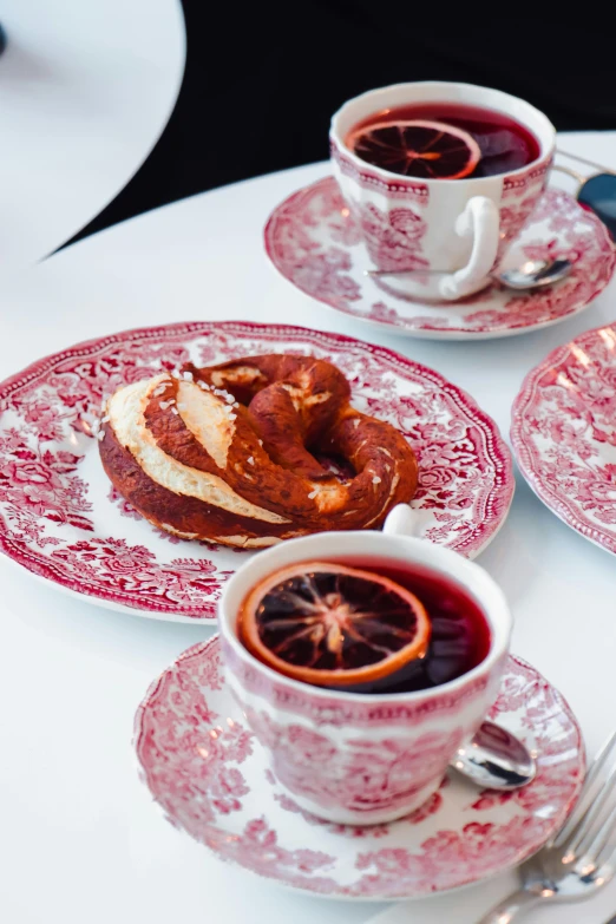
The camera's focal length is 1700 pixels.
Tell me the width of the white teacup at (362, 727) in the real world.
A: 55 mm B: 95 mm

B: 95 mm

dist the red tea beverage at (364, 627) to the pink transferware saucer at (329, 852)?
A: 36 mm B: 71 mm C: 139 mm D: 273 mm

B: 71 mm

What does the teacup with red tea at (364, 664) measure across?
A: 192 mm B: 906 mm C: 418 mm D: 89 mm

D: 89 mm

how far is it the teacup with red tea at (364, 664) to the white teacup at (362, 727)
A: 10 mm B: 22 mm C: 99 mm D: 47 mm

B: 22 mm

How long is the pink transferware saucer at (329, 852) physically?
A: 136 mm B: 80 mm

A: 136 mm

